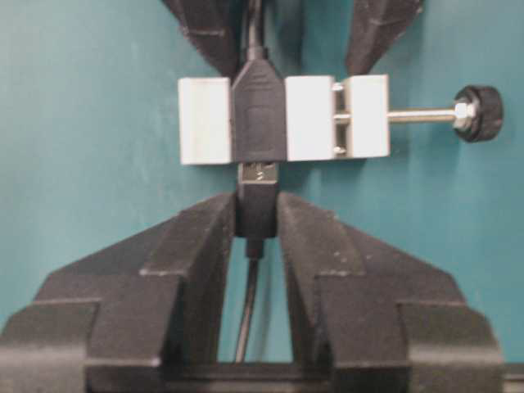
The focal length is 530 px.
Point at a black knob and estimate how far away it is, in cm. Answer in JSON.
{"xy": [486, 122], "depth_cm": 16.1}
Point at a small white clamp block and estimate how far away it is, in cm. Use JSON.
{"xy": [205, 97], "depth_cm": 14.4}
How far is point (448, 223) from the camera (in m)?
0.19
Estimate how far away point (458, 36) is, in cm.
18.2
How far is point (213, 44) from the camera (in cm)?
14.1
